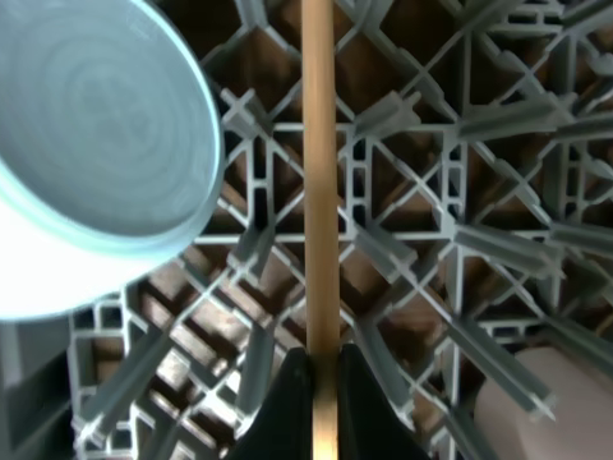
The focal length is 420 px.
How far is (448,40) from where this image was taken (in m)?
0.207

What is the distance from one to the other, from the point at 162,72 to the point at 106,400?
11.7 cm

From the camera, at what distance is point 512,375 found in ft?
0.541

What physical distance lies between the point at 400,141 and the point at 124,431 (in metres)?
0.210

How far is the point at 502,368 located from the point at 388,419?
0.129m

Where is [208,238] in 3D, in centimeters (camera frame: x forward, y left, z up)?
(21.0, 4.9, -0.4)

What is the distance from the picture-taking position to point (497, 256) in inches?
6.73

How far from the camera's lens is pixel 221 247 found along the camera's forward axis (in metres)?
0.217

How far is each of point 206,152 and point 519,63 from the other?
158 millimetres

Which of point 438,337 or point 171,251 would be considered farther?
point 438,337

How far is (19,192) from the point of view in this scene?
10.1 cm

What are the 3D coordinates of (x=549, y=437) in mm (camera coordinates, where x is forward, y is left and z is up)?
(170, -104, -88)

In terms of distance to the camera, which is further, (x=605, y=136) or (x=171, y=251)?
(x=605, y=136)

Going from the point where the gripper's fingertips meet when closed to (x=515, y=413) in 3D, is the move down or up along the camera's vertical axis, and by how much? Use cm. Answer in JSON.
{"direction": "down", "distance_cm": 5.3}

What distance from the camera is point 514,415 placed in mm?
191

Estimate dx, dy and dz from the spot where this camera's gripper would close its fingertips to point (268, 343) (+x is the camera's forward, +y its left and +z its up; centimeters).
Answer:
(11.8, 2.3, -2.3)

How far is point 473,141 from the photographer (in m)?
0.198

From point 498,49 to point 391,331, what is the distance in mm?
158

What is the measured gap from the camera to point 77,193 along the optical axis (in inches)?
4.41

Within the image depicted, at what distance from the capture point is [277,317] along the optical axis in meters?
0.221

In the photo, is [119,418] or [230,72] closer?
[119,418]

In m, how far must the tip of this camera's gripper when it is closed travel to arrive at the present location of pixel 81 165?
0.086

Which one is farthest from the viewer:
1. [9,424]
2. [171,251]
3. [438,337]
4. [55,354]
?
[438,337]

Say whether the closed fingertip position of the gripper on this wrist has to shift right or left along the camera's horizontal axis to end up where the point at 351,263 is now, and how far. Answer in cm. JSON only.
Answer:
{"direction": "right", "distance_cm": 2.0}

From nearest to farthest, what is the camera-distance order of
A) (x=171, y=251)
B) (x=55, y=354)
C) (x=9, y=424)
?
(x=171, y=251), (x=9, y=424), (x=55, y=354)

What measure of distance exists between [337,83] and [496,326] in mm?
155

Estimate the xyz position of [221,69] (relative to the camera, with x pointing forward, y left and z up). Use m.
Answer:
(0.206, 0.042, 0.079)
